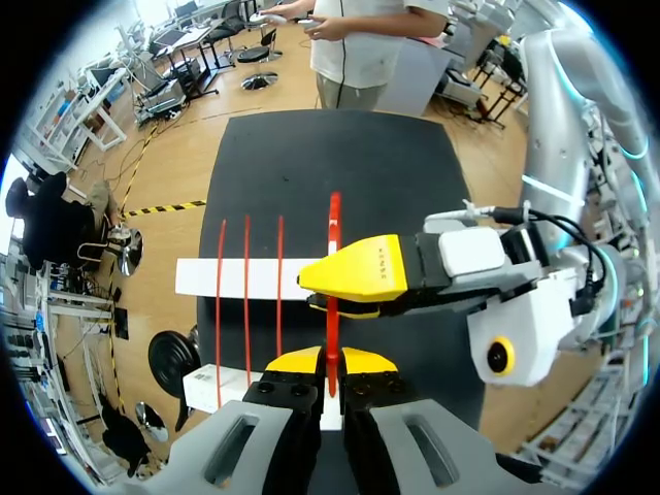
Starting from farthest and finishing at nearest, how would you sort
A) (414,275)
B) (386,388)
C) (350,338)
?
(350,338)
(414,275)
(386,388)

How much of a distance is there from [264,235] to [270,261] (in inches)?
5.49

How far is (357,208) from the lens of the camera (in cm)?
47.3

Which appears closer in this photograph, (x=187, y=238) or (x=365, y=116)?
(x=365, y=116)

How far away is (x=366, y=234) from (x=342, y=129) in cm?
30.9

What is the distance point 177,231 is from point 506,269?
162.0cm

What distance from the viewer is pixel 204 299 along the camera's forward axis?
405mm

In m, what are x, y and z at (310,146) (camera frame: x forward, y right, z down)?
(0.503, -0.061, -0.273)

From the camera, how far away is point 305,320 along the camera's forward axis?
416 mm

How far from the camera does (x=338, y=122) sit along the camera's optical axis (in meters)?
0.531

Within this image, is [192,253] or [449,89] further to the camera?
[449,89]

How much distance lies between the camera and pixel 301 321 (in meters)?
0.415

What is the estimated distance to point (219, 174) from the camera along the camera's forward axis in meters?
0.470

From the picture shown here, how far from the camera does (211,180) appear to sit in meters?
0.465

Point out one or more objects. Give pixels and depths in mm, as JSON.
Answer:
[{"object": "box", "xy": [249, 279], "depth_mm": 316}]

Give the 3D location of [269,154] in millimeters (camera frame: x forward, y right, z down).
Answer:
(491, -164, -254)

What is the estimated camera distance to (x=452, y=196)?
50.4 centimetres

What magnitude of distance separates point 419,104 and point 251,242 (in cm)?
179.7
